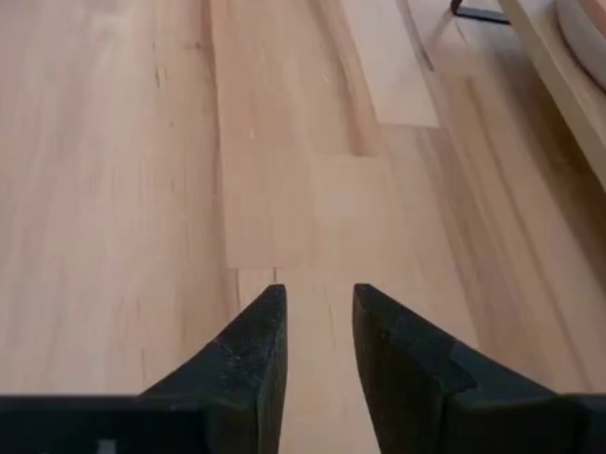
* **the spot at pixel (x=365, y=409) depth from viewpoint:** 173 mm
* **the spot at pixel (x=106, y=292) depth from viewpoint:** 169 mm
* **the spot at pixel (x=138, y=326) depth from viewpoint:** 166 mm
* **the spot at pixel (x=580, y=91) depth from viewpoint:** 245 mm
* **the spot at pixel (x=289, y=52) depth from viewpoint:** 268 mm
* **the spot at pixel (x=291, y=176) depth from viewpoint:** 221 mm
